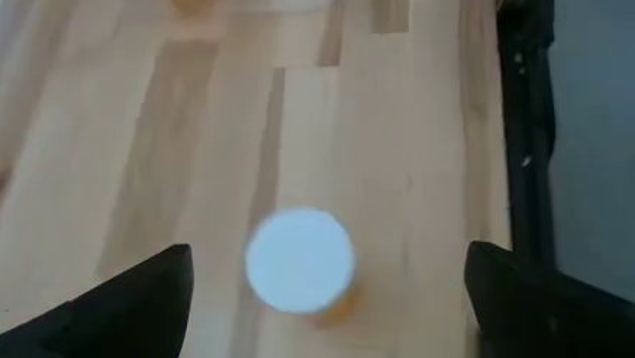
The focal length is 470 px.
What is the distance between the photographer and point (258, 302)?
260mm

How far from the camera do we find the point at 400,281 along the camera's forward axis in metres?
0.253

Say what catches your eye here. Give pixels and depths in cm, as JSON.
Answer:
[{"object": "lone bottle", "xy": [299, 263], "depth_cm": 19.9}]

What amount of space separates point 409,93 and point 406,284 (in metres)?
0.118

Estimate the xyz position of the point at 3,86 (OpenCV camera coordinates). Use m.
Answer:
(-0.248, -0.073, 0.354)

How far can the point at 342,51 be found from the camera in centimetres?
31.6

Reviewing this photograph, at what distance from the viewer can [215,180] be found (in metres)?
0.294

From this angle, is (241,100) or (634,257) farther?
(241,100)

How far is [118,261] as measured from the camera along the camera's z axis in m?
0.283

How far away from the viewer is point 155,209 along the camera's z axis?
29.3 cm

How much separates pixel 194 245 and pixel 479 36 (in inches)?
8.66

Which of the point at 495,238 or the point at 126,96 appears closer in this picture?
the point at 495,238

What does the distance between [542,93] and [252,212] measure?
0.178 meters

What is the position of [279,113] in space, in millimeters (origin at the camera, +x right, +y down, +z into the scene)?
(-25, -42, 305)

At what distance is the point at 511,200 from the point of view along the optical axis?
0.261m

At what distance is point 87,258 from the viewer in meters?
0.286

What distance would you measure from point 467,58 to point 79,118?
27.0 cm

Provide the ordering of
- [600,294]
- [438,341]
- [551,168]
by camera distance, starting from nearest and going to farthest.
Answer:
[600,294]
[438,341]
[551,168]
